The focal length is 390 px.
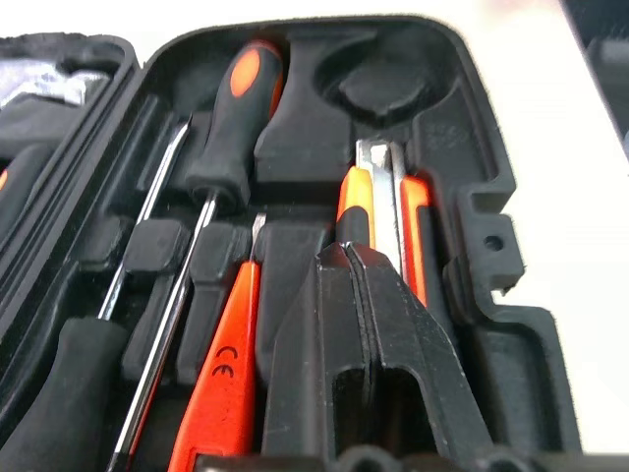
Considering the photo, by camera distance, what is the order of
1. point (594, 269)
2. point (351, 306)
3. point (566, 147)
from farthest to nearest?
point (566, 147)
point (594, 269)
point (351, 306)

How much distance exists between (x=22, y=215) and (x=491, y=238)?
0.148 metres

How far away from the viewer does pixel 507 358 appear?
8.8cm

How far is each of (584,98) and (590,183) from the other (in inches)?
1.97

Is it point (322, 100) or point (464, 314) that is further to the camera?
point (322, 100)

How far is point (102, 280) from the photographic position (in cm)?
12.4

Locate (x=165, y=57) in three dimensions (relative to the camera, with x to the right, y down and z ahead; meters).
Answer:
(-0.068, -0.082, 0.176)

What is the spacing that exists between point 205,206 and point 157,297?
0.118 ft

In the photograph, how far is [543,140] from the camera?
158mm

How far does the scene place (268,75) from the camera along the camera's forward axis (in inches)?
6.56

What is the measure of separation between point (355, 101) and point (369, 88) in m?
0.011

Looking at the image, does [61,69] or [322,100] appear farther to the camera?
[61,69]

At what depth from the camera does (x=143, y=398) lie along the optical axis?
0.103m

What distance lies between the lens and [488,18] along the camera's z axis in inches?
8.29

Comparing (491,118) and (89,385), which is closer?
(89,385)

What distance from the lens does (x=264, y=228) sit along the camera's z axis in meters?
0.124

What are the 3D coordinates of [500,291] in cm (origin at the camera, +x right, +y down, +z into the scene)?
(4.9, 1.4, 10.2)

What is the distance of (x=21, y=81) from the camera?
0.184 metres

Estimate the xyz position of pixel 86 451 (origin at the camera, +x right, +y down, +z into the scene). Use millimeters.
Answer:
(-55, 52, 93)

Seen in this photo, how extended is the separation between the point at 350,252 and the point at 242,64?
4.58 inches

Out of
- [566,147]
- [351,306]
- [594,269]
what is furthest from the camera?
[566,147]

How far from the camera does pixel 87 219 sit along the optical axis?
0.131 meters
